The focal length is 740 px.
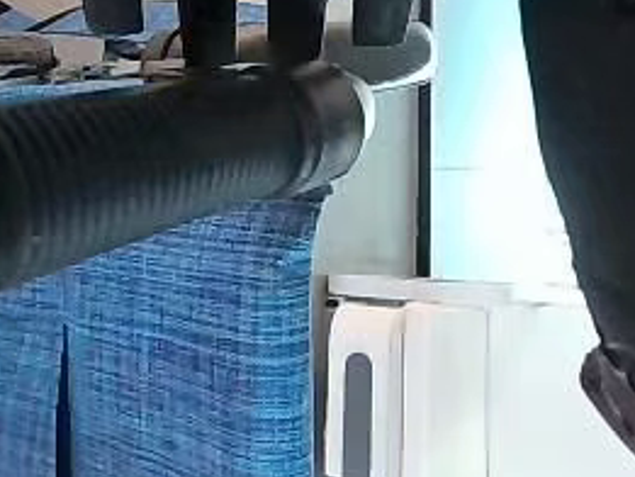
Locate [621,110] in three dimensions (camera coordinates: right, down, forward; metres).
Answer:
(0.027, -0.011, 0.067)

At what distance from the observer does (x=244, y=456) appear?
0.774 feet

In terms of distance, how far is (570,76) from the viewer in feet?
0.230

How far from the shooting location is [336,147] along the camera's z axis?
13.1 cm

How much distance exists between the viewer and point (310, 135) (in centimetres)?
12.5

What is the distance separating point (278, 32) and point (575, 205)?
0.238ft

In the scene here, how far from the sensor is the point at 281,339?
0.225m

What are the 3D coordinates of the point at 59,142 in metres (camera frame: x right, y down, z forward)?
(-0.031, -0.012, 0.085)

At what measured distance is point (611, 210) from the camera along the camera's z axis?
0.247 ft

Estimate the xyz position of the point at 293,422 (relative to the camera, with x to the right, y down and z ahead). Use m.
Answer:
(-0.008, 0.055, 0.231)

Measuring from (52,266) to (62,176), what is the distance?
11 millimetres

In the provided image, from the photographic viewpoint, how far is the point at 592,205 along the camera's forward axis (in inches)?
3.04

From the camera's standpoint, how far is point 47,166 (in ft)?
0.271

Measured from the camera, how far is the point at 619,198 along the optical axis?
7.3cm
